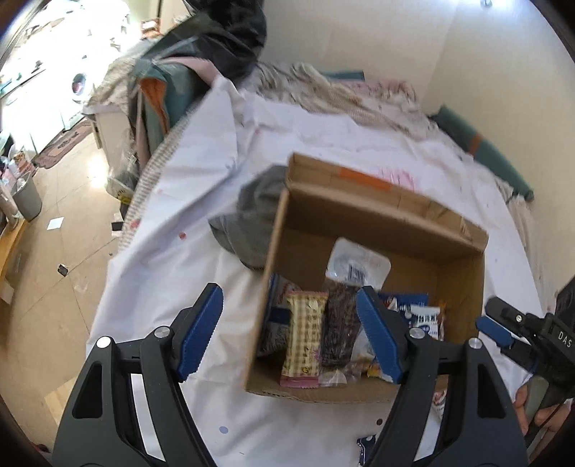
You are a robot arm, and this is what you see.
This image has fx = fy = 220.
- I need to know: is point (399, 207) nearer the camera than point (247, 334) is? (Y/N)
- N
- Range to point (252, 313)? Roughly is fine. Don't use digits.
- twenty-seven centimetres
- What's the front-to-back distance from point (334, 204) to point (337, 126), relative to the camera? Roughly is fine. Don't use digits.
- forty-nine centimetres
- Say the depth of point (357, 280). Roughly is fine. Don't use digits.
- twenty-two centimetres
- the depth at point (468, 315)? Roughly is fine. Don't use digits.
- twenty-one centimetres
